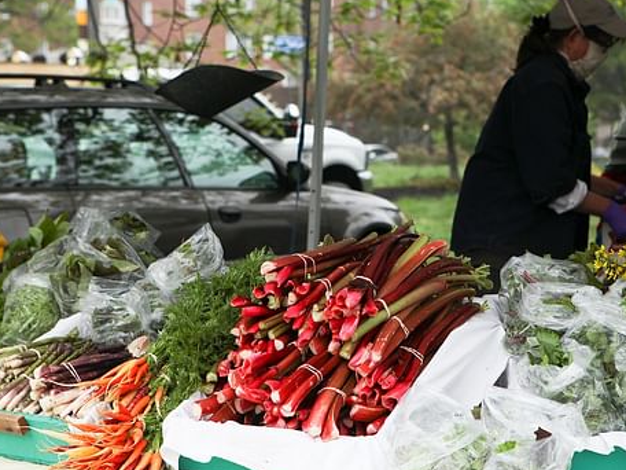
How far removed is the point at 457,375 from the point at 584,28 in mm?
2007

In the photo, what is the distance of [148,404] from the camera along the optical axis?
3.23m

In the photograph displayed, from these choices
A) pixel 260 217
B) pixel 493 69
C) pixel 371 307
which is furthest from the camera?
pixel 493 69

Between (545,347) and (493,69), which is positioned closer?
(545,347)

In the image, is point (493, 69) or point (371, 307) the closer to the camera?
point (371, 307)

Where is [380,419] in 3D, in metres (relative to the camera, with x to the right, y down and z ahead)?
(0.17, 0.47, 2.95)

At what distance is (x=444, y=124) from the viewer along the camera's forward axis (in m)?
19.5

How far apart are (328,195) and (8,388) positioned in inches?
174

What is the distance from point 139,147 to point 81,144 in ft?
1.27

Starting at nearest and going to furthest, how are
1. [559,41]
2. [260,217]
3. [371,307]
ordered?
1. [371,307]
2. [559,41]
3. [260,217]

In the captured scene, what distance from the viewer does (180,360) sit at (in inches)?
124

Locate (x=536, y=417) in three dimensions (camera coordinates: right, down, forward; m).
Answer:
(0.52, 0.42, 2.67)

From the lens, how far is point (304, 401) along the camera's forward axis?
2.99m

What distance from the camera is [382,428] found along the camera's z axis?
288 centimetres

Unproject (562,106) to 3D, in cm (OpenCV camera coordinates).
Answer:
(98, -50, 450)

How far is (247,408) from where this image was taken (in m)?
3.09

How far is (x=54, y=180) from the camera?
7371 millimetres

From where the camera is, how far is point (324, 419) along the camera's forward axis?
2912 mm

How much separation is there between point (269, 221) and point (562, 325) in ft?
14.8

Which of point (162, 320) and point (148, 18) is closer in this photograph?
point (162, 320)

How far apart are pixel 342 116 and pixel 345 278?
16473 mm

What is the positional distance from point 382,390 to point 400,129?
17650mm

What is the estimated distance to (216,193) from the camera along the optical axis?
24.5ft
